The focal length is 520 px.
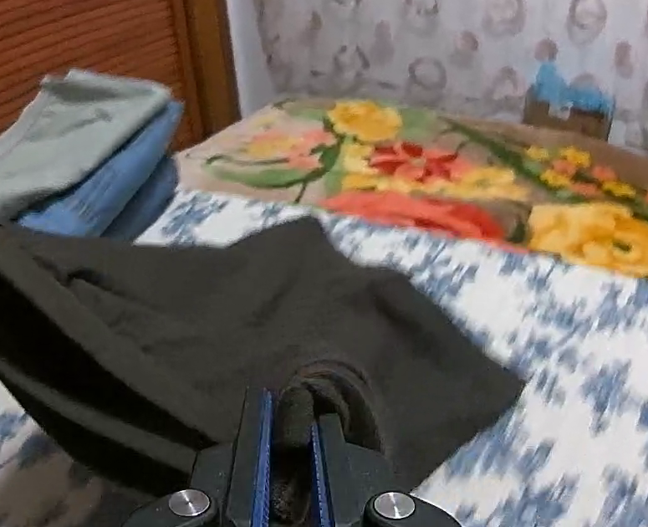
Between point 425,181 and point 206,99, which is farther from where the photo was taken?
point 206,99

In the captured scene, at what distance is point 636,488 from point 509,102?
1.934 meters

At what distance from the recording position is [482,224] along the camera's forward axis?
929 millimetres

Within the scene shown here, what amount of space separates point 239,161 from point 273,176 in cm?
9.9

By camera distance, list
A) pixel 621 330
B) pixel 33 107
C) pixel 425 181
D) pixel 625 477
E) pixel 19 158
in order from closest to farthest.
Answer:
pixel 625 477, pixel 621 330, pixel 19 158, pixel 33 107, pixel 425 181

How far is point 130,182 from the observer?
38.3 centimetres

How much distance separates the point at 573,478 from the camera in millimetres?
223

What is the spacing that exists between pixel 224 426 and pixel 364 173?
40.60 inches

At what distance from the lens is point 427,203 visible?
100.7cm

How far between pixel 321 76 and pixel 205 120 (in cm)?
93.6

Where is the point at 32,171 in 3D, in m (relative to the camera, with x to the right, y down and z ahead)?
(-0.219, -0.071, 0.340)

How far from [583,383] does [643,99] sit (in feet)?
6.011

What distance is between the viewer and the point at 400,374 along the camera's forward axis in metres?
0.226

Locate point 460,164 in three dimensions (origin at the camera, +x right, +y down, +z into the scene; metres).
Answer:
(0.315, -0.227, 1.145)

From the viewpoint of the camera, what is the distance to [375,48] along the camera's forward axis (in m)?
2.010

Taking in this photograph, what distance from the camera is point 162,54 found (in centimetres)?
119.6

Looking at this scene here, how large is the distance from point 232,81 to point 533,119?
1.383 metres

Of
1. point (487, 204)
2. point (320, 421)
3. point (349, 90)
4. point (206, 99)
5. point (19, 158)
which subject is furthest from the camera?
point (349, 90)

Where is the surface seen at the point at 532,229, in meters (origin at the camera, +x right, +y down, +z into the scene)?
(0.392, -0.064, 0.912)

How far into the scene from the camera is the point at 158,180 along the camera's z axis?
0.437 meters

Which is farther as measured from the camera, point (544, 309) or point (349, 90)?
point (349, 90)

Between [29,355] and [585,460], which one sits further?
[585,460]

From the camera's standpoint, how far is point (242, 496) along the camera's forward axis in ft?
0.268
